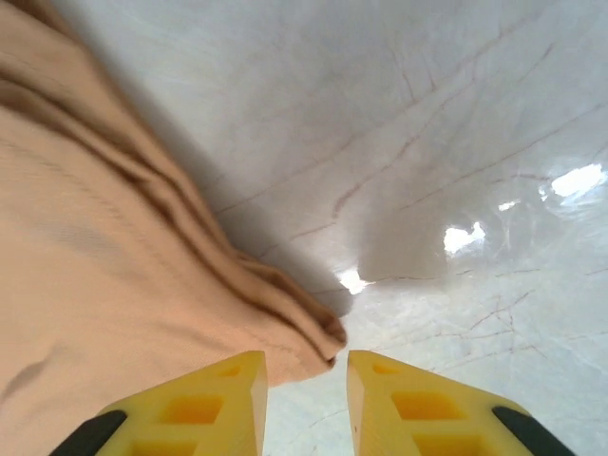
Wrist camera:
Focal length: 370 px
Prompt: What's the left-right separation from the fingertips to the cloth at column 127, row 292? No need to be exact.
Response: 0.06 m left.

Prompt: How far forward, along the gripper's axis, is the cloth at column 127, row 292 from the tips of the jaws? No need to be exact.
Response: Around 0.03 m.

